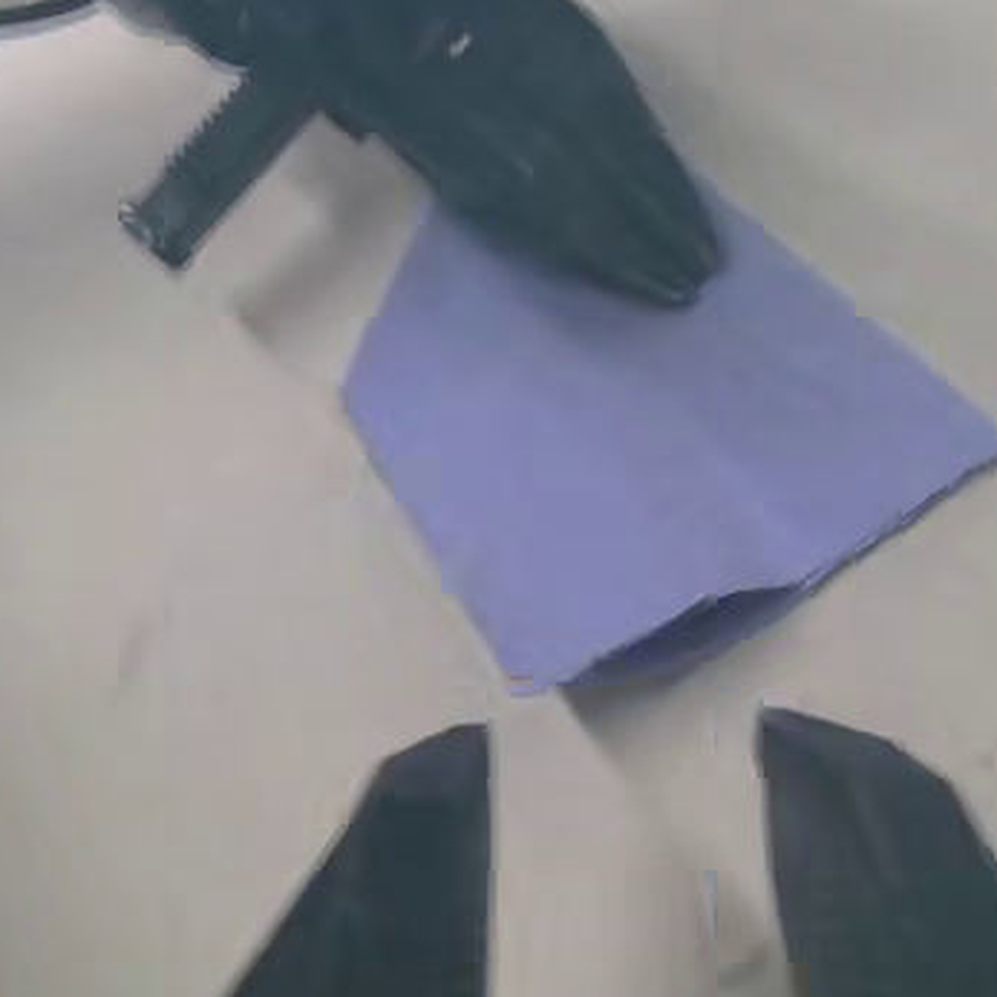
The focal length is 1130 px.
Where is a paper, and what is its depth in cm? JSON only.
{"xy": [626, 479], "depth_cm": 15.7}
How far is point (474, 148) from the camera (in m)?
0.169
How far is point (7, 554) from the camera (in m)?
0.215
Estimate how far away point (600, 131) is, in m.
0.167
